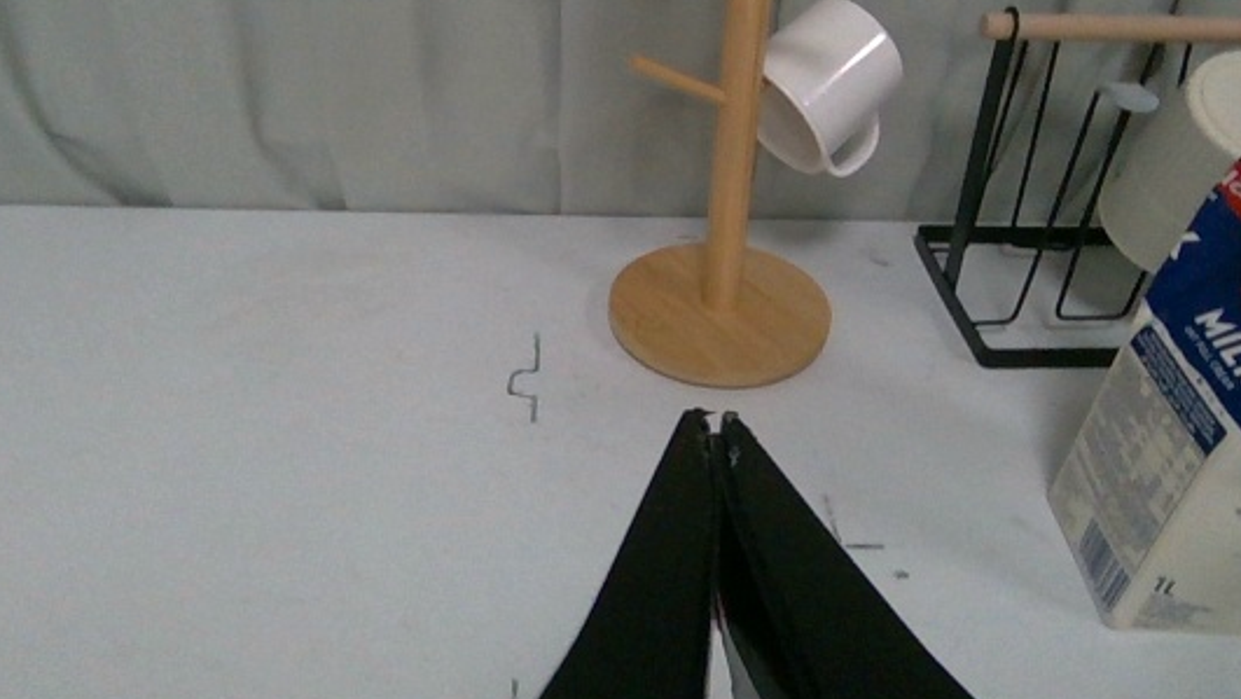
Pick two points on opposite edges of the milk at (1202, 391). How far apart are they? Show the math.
True span ≈ 16.8 cm
Opposite edges: (1202, 204), (1202, 632)
Span in pixels = 632 - 204 = 428 px
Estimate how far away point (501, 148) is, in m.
0.595
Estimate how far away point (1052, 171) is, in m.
0.584
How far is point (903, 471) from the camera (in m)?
0.443
